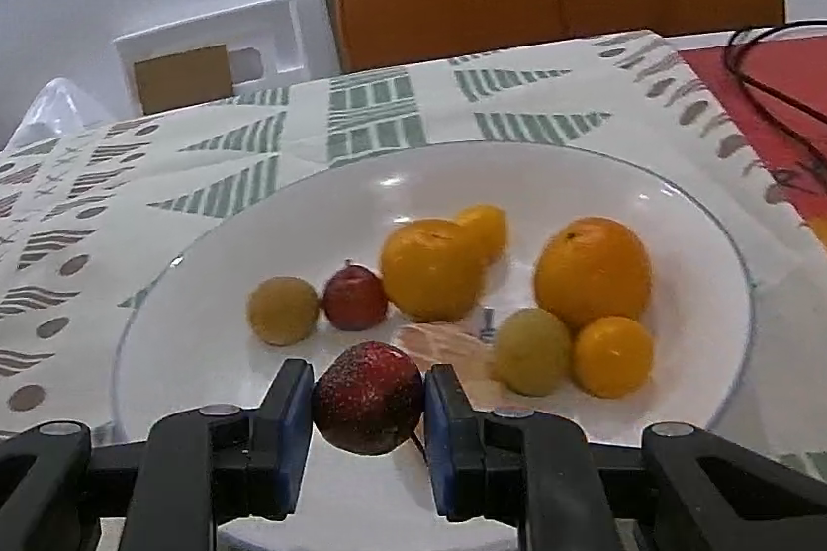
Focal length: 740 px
the small red fruit at 354,296 width (mm): 24
camera-nearest of the white plate and the dark red fruit at 367,407: dark red fruit
Euclidean the white plate at 664,193–the dark red fruit at 367,407 (mm): 172
the small red fruit at 354,296 z distance from camera (mm): 267
